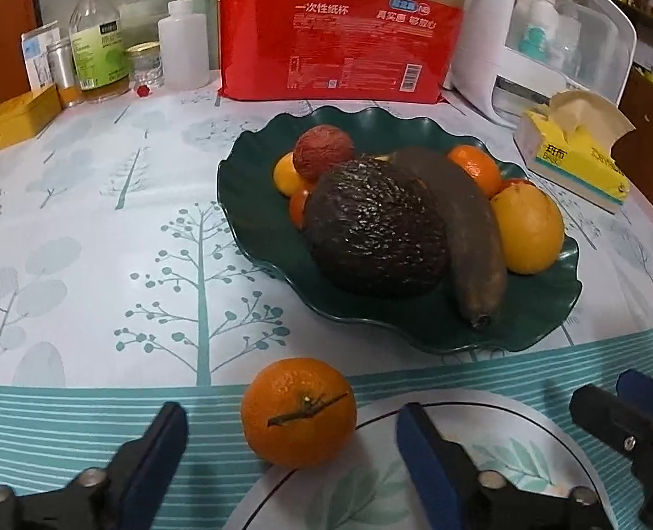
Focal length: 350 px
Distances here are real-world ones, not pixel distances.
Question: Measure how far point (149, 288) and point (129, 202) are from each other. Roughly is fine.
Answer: About 9 cm.

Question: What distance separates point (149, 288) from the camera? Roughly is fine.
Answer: About 16 cm.

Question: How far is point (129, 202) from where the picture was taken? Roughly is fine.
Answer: About 21 cm.

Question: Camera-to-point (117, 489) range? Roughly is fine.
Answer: About 6 cm.

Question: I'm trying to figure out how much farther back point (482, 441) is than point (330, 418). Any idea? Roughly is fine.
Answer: About 3 cm.

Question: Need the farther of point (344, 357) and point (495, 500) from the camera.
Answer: Point (344, 357).

